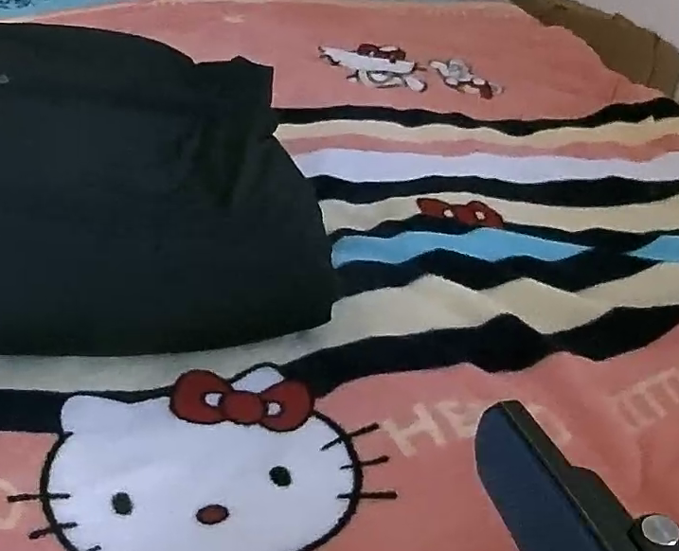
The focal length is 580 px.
nearer to lens (point x=614, y=68 / point x=576, y=444) - point x=576, y=444
farther target (point x=2, y=439, point x=269, y=147) - point x=269, y=147
measured depth of point x=134, y=133 - 14.1 inches
point x=576, y=444 ↔ point x=134, y=133 distance - 13.0 inches
point x=368, y=457 camera range - 10.9 inches
